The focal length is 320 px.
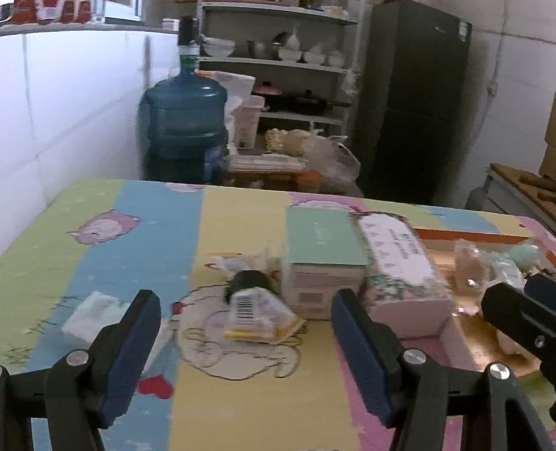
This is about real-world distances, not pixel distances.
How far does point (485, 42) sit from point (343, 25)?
102.6 centimetres

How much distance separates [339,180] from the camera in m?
1.128

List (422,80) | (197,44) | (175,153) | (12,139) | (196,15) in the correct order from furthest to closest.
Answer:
(422,80) > (196,15) > (175,153) > (197,44) > (12,139)

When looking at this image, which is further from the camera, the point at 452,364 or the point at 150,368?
the point at 452,364

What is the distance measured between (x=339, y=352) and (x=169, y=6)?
2017 millimetres

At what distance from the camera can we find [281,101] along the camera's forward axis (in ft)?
6.333

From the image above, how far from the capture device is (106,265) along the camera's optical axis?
29.5cm

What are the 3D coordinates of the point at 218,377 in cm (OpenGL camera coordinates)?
(-4.2, -11.5, -21.4)

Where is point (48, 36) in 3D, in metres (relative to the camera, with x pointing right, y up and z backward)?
(-0.339, 0.285, -0.314)

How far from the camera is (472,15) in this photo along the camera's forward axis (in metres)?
1.554

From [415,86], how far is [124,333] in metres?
2.017

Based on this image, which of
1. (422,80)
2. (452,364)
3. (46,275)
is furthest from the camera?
(422,80)

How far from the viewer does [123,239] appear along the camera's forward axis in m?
0.336

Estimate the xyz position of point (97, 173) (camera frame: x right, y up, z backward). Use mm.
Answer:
(-384, 109, -585)

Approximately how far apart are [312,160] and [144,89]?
2.047 feet

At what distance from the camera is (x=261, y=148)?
1490 millimetres

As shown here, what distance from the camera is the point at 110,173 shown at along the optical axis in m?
0.658

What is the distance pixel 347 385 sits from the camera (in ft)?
0.721

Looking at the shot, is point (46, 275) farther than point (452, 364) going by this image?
Yes

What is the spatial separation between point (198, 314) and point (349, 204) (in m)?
0.297

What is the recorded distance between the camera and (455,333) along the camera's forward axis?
0.237 m

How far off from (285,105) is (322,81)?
1.093ft
